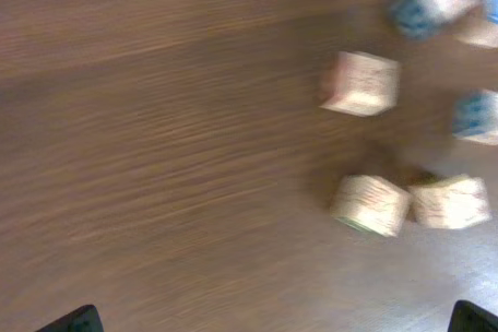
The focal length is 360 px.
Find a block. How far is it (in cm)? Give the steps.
Pixel: (370, 202)
Endpoints: (362, 229), (380, 177)
Size in pixels = √((380 - 362)² + (229 - 177)²) = 55 px
True size ≈ 3.5 cm
Depth = focal length · true size / size in pixels = 360 · 3.5 / 55 = 22.9 cm
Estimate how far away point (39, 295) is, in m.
0.20
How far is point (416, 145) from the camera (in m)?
0.27
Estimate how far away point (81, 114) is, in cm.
21.2
